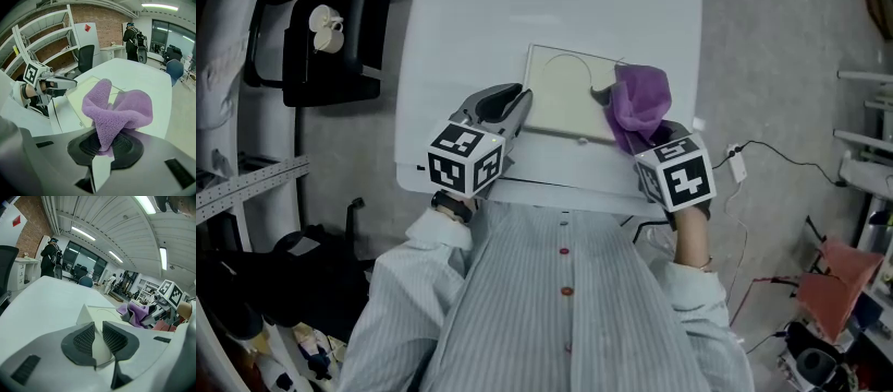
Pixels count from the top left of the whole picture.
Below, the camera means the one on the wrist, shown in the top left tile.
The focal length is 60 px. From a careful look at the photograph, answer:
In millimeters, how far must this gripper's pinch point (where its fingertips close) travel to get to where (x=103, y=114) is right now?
48

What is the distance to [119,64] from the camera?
18.61 inches

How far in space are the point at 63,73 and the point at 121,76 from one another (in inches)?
47.76

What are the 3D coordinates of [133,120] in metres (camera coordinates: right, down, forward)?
(0.046, 0.030, 0.065)

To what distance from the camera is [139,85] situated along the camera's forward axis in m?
0.277

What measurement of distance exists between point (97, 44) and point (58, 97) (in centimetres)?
167.3

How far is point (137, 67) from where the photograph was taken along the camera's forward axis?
1.266ft

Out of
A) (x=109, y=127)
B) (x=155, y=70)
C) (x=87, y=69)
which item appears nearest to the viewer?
(x=109, y=127)

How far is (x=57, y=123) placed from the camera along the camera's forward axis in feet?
0.775

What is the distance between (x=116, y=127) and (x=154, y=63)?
3.992 metres

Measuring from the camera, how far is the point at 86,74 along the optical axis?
45.7cm

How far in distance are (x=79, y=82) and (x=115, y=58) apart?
51.0 cm

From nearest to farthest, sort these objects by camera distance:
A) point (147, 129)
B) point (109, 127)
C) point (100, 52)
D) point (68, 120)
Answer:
point (109, 127)
point (147, 129)
point (68, 120)
point (100, 52)

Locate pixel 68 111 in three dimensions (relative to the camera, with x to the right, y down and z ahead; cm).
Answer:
(-14.3, 6.4, 26.2)

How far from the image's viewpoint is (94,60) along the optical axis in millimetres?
1461

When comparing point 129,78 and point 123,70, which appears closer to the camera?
point 129,78

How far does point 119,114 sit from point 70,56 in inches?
84.49

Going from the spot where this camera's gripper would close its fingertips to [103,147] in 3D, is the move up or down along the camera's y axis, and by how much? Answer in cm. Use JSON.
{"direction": "down", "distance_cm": 2.6}

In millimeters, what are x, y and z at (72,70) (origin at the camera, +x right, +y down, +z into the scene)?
(-551, -578, 1112)

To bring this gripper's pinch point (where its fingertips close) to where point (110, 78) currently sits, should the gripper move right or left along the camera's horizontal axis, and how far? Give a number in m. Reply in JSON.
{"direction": "right", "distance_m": 0.070}

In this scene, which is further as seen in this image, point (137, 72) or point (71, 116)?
point (137, 72)

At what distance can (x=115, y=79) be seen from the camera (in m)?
0.346

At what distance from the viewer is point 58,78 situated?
0.701 feet

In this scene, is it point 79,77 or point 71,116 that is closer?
point 71,116

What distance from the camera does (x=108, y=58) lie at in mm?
1693

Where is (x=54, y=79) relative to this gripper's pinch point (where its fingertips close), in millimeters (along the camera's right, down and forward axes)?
(-156, -113, 64)

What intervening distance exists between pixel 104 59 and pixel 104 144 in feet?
7.486
